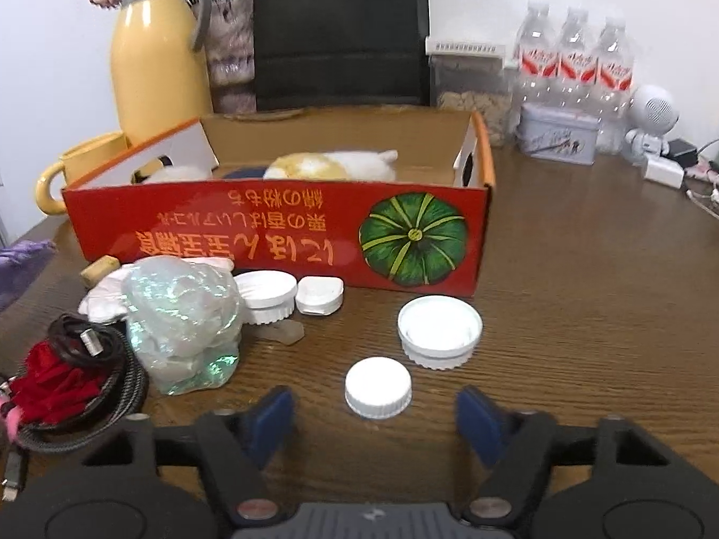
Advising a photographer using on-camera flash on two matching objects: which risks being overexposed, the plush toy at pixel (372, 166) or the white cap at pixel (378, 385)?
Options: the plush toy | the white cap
the white cap
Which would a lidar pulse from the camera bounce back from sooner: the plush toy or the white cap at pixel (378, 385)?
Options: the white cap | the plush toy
the white cap
